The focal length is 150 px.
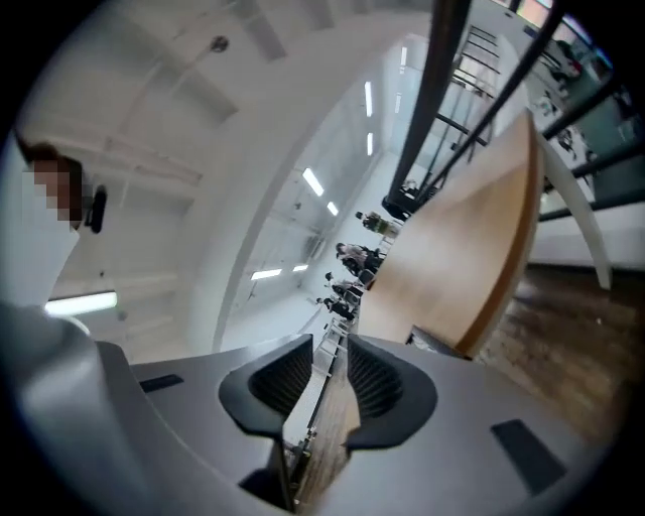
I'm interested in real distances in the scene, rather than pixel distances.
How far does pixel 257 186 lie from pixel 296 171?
104.40 inches

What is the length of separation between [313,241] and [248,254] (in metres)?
4.75

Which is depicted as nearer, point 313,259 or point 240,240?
point 240,240

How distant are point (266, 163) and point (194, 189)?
136.2cm

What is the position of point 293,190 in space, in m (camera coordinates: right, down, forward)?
(-0.951, -2.021, 4.215)

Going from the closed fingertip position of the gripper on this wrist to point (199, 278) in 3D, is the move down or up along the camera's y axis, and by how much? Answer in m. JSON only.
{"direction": "down", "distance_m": 0.244}

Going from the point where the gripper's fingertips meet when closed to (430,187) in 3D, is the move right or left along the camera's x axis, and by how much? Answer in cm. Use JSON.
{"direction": "right", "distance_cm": 70.2}

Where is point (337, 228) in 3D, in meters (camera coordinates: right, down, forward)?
(0.470, -1.333, 6.398)

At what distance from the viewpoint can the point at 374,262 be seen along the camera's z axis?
106.81 inches

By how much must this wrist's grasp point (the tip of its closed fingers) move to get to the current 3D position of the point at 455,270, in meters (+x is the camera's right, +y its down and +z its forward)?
(0.285, -0.029, 0.165)

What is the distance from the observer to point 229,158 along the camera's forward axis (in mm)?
1770

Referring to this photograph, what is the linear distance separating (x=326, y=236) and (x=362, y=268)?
156.55 inches

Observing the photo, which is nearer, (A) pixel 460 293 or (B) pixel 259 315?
(A) pixel 460 293

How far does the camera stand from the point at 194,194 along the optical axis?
1.87 meters

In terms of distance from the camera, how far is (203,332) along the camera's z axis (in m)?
2.02

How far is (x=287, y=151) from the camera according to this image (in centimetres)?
158.5

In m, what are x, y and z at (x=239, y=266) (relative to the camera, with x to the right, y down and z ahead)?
(-1.166, 0.095, 1.888)

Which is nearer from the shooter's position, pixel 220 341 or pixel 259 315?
pixel 220 341

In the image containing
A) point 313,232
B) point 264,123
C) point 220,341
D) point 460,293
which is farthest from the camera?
point 313,232

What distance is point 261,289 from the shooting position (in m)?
4.94

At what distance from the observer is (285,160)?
1.61 m

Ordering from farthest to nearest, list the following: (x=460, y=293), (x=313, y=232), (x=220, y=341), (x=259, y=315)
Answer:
(x=313, y=232) → (x=259, y=315) → (x=220, y=341) → (x=460, y=293)

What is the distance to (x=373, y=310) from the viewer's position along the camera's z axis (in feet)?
2.68

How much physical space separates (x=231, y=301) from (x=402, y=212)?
3.40m

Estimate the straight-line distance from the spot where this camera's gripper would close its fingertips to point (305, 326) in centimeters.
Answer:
555.7

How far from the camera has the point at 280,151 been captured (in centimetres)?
160.2

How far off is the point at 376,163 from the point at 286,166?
19.256 feet
